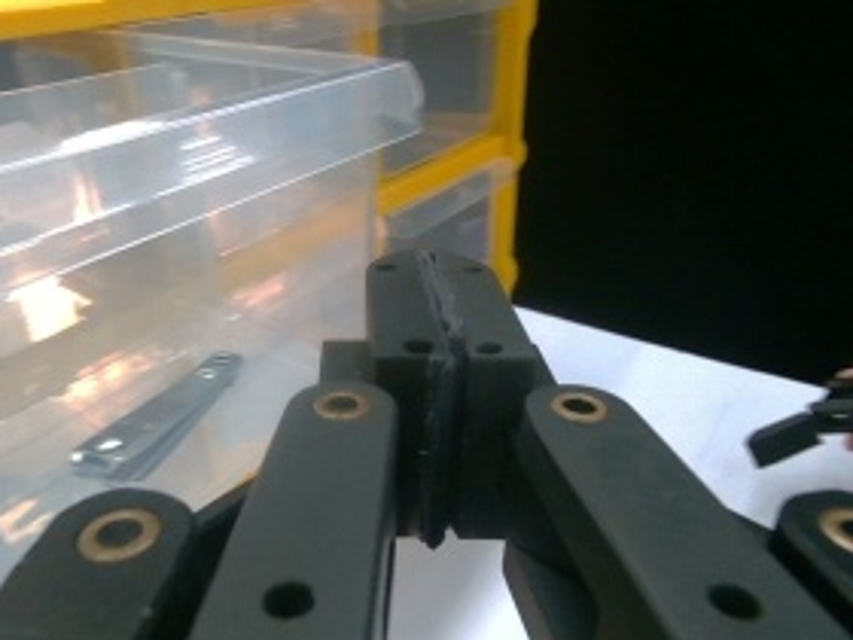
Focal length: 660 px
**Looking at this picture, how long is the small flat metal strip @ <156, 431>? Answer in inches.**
2.7 inches

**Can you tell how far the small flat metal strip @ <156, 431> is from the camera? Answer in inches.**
9.6 inches

